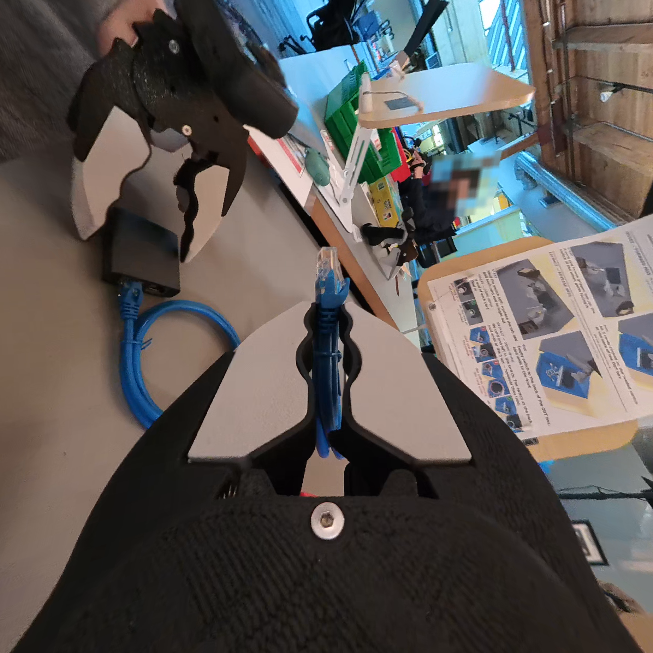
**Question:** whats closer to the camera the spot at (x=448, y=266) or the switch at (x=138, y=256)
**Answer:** The switch at (x=138, y=256)

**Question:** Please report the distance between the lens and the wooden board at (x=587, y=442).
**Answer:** Approx. 16.1 inches

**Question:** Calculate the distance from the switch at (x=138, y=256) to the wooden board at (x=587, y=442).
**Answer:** Approx. 23.7 inches

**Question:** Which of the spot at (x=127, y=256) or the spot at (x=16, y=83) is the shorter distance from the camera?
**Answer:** The spot at (x=127, y=256)

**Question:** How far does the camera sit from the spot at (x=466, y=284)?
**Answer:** Approx. 19.0 inches

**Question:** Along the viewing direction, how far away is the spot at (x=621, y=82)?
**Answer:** Approx. 140.0 inches

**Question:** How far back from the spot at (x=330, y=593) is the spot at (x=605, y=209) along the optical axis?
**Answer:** Approx. 159.4 inches

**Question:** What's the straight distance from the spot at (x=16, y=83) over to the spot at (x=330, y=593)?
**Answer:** Approx. 57.1 inches

